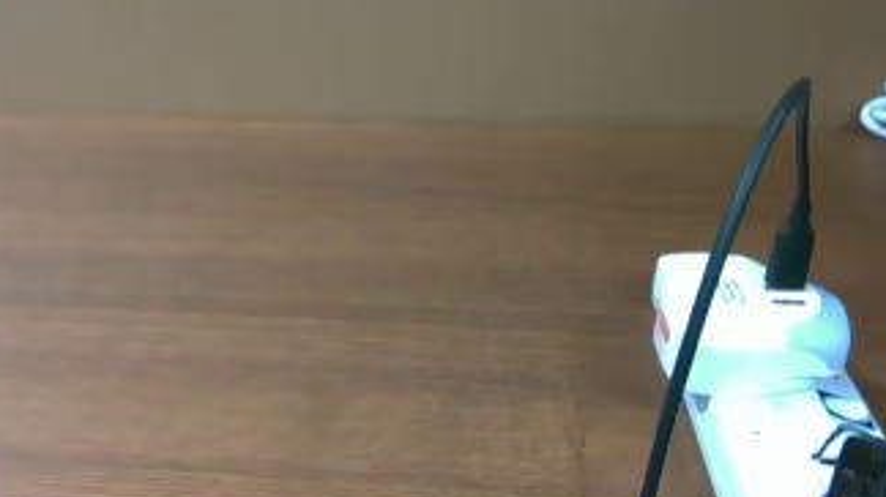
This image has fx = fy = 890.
the white strip at 758,400 camera distance	33 cm.
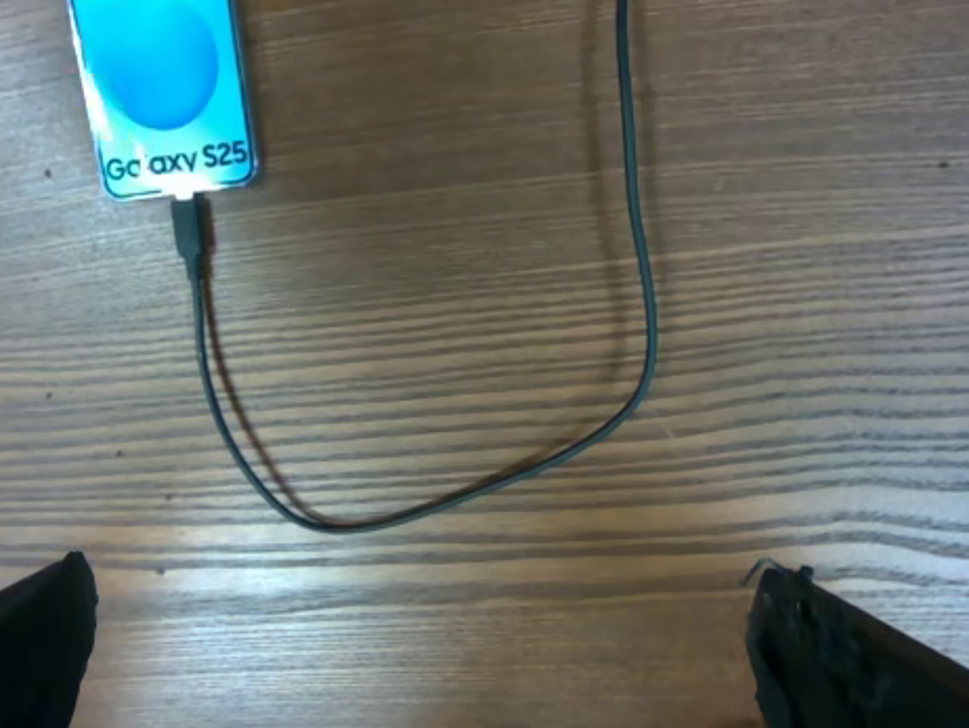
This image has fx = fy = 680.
the phone at 160,68 camera distance	27 cm.
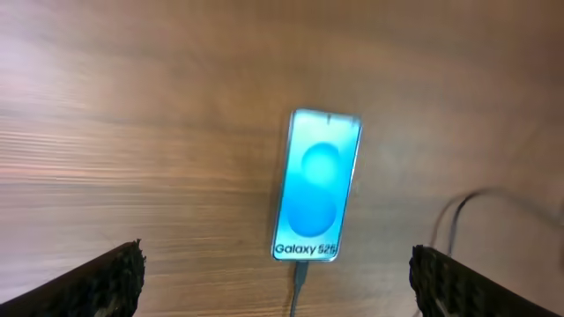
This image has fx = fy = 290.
the phone at 319,186 camera distance	28 cm.
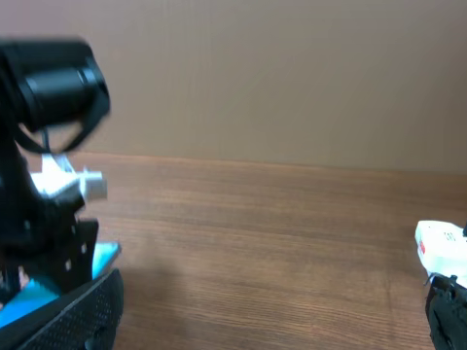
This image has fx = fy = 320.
the socket at 449,248 camera distance	32 cm.
